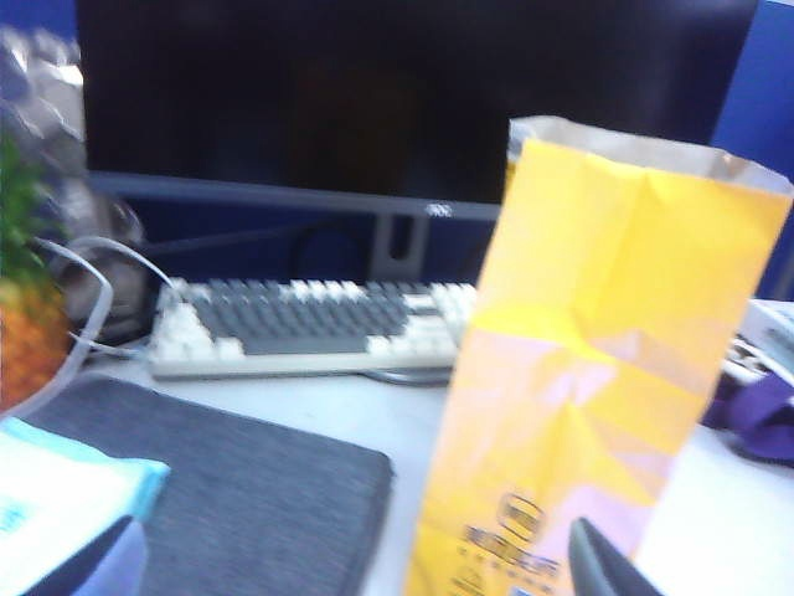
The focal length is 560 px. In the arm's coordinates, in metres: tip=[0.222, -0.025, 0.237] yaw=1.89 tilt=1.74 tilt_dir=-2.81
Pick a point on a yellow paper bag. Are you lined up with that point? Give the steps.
Yellow paper bag: at (596, 360)
Going straight down, the gripper lands: below the picture
Offset right in the picture ≈ 0.086 m
Offset up in the picture ≈ 0.130 m
Picture right, in the arm's axes = (cos(yaw), sin(yaw)) = (cos(1.89), sin(1.89)) = (-0.314, 0.949)
Picture up, in the arm's axes = (-sin(yaw), cos(yaw)) = (-0.949, -0.314)
Move = offset right · picture right + offset up · picture up = 0.086 · (-0.314, 0.949) + 0.130 · (-0.949, -0.314) = (-0.150, 0.041) m
Target = tip + move = (0.222, -0.025) + (-0.150, 0.041) = (0.072, 0.016) m
Length of the move = √((-0.150)² + 0.041²) = 0.156 m
Lined up (within 0.02 m)? 0.156 ≥ 0.02, so no
